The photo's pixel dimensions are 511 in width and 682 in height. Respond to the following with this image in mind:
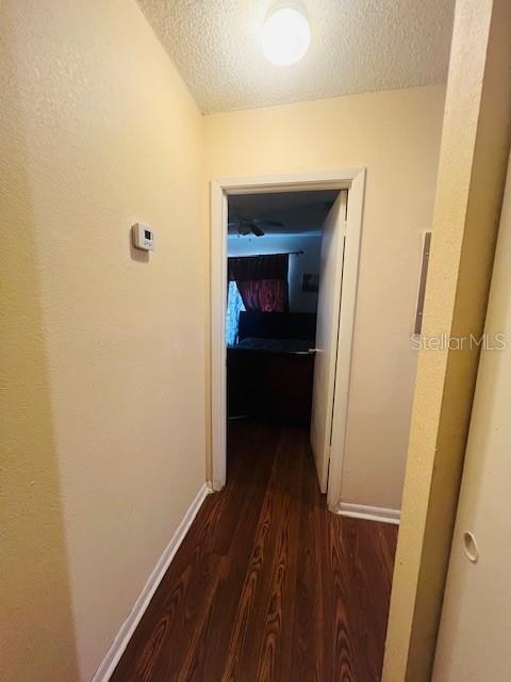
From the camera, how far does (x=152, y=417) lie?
121 cm

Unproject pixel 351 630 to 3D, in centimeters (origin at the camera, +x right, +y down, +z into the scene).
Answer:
(40, 121, 113)

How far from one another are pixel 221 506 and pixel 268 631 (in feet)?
2.41

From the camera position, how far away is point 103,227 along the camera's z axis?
0.88m

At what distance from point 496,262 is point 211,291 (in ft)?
4.65

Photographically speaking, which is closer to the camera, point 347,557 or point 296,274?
point 347,557

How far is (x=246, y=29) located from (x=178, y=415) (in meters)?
1.72

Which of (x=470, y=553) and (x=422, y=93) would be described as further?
(x=422, y=93)

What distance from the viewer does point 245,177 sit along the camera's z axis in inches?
61.2

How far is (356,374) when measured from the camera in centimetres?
163

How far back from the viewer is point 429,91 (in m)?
1.34

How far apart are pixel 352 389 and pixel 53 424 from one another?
4.80ft

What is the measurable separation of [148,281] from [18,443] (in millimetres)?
709

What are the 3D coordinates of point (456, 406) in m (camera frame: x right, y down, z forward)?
(0.44, 0.14, 0.60)

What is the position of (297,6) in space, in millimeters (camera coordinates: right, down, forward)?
(148, -1171, 945)

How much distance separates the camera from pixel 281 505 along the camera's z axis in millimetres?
1795

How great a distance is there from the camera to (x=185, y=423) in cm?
155

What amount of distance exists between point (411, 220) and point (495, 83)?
3.33ft

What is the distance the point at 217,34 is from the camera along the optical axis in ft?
3.59

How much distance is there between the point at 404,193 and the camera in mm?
1432

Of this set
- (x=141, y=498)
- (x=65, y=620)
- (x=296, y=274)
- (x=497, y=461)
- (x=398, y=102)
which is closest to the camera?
(x=497, y=461)

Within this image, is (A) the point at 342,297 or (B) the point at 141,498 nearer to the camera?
(B) the point at 141,498

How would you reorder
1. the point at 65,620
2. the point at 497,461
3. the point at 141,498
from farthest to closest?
the point at 141,498 → the point at 65,620 → the point at 497,461
